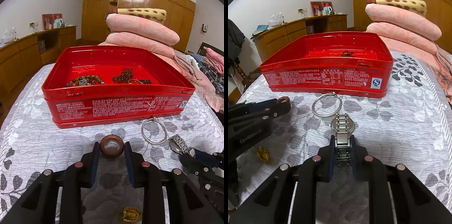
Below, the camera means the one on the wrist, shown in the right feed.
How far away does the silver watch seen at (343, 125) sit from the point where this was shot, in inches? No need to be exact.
5in.
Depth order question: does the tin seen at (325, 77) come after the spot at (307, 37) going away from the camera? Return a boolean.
False
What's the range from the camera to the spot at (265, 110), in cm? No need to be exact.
10cm.
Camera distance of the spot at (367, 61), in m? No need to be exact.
0.12m.
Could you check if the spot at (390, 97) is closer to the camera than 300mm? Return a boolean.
True
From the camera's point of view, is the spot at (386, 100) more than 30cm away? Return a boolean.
False
